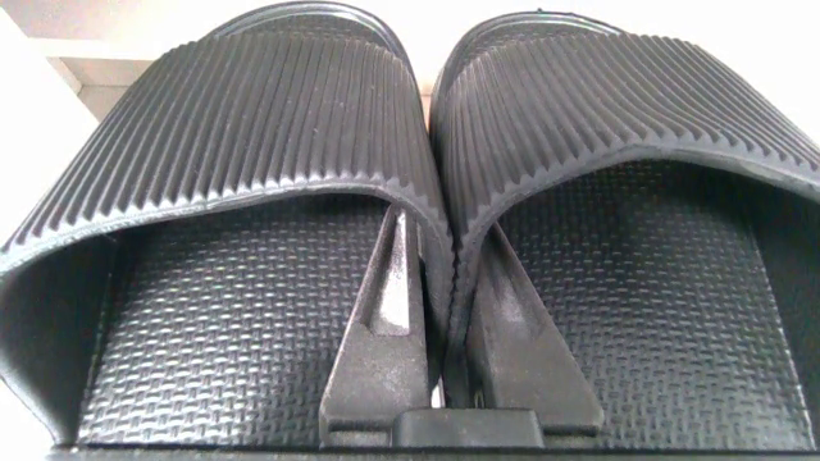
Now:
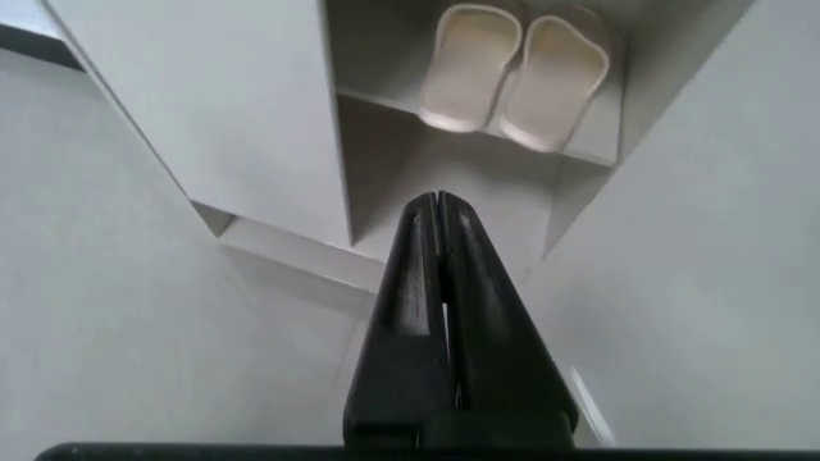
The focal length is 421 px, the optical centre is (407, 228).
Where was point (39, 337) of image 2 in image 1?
out of view
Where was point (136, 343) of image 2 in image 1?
out of view
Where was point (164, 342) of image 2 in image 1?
out of view
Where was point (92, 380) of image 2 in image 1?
out of view
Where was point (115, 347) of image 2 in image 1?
out of view
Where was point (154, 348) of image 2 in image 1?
out of view
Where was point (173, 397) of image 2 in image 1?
out of view
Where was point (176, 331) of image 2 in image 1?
out of view
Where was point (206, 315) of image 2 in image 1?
out of view
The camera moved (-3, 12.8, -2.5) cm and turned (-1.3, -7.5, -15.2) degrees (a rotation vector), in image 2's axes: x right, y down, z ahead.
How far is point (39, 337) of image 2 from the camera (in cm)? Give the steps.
Same point in image 1: out of view, so can't triangulate
Depth ~ 77.0 cm
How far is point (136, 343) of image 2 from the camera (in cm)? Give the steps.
Same point in image 1: out of view, so can't triangulate
Depth ~ 75.5 cm
